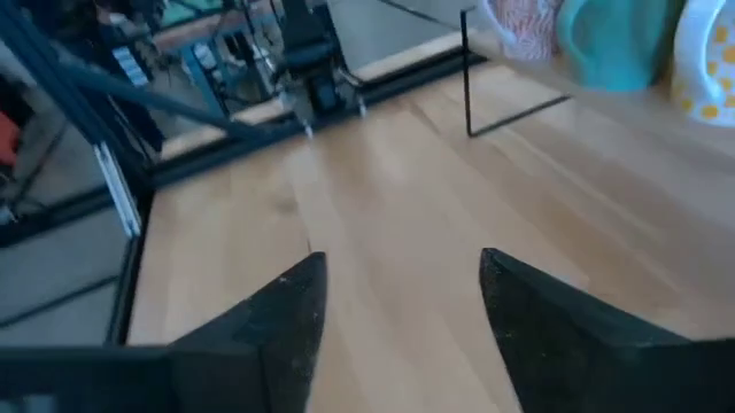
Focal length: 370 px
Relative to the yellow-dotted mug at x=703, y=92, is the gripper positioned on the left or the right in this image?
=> Left
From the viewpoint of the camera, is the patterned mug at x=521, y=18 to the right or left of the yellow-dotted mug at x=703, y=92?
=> Left
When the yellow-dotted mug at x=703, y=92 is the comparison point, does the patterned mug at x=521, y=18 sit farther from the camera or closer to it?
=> Farther
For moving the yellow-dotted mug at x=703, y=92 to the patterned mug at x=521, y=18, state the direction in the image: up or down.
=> Up
